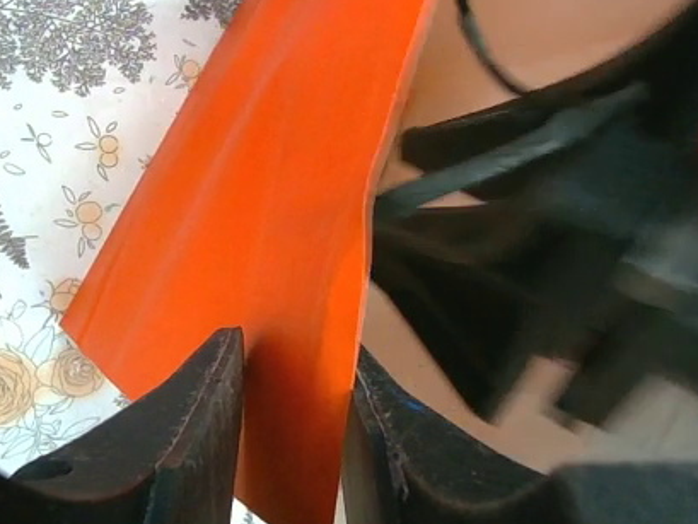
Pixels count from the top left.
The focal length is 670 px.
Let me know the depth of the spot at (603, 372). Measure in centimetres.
16.1 cm
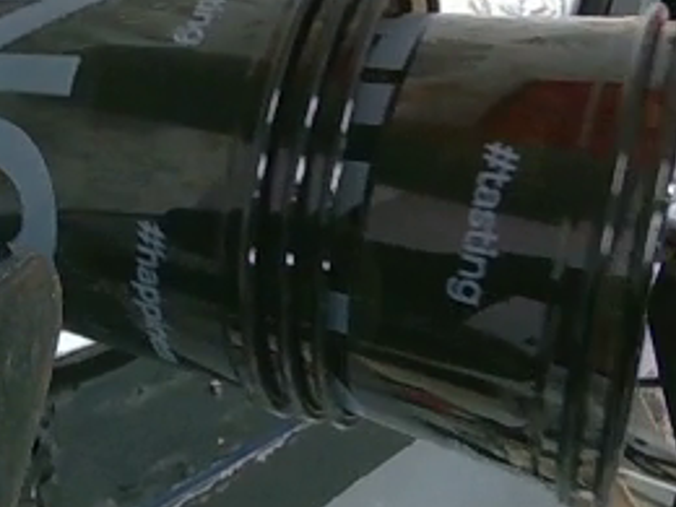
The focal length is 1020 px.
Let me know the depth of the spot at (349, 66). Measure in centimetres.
15.7 cm
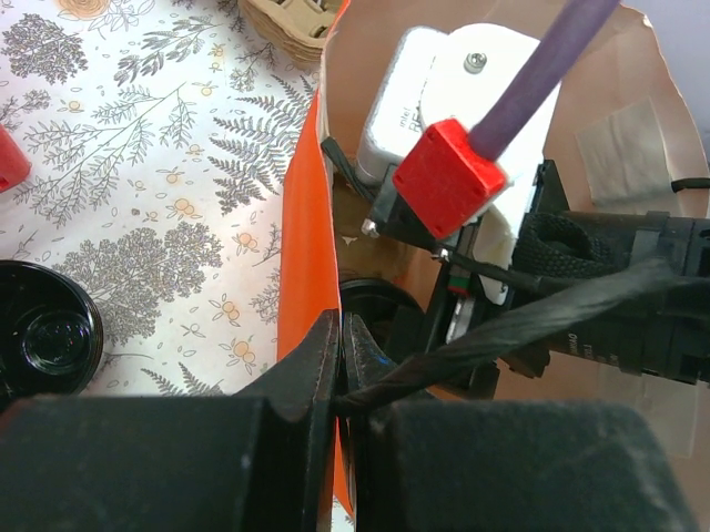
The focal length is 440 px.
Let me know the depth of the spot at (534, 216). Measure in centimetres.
15.6 cm
